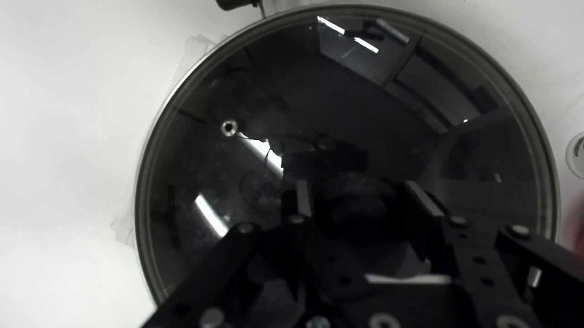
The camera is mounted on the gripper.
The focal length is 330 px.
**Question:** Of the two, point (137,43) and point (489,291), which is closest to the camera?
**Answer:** Point (489,291).

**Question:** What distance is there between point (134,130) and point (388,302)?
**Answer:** About 0.287 m.

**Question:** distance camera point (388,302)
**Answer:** About 0.078 m.

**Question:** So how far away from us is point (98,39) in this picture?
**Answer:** About 0.297 m.

